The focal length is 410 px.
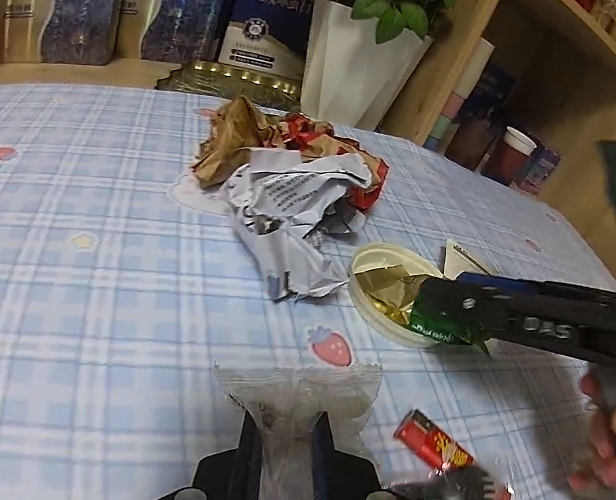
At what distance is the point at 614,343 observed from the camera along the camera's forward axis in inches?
5.52

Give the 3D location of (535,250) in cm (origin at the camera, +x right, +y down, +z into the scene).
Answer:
(30.9, -1.0, 49.5)

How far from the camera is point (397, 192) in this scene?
441 millimetres

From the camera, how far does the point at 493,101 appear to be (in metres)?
0.859

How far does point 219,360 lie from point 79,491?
0.098m

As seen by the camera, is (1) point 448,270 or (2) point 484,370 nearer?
(2) point 484,370

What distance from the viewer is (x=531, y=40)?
2.641 feet

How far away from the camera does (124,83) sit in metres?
0.523

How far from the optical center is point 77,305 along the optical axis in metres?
0.193

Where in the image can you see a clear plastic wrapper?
(300, 401)

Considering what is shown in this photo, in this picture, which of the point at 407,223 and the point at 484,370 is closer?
the point at 484,370

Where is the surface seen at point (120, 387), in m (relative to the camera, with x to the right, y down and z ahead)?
(-0.088, 0.062, 0.168)

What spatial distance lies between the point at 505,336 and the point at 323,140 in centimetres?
20.0

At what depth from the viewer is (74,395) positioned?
0.156m

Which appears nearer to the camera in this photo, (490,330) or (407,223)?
(490,330)

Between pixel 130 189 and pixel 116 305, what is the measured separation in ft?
0.379

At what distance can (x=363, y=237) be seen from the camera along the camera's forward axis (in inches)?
13.44

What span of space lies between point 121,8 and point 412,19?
1.531 ft
